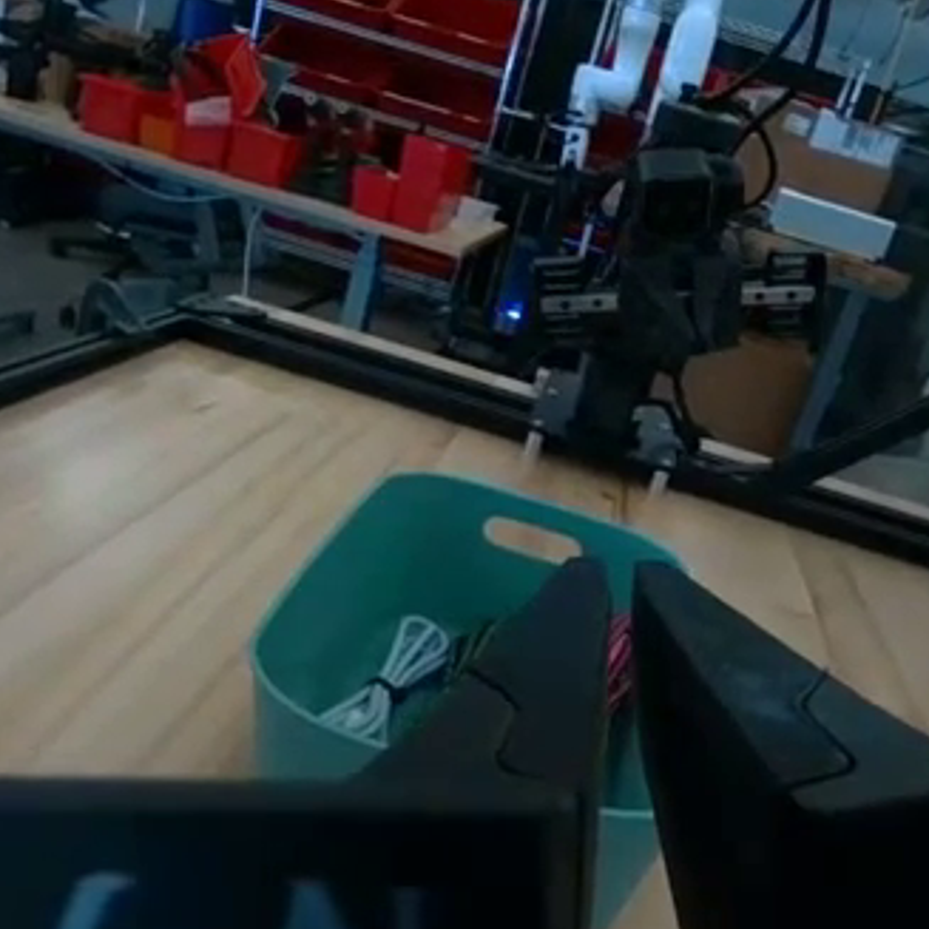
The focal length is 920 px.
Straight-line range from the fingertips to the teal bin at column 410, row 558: 0.333 meters.
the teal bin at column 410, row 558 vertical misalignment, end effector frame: Down 0.139 meters.
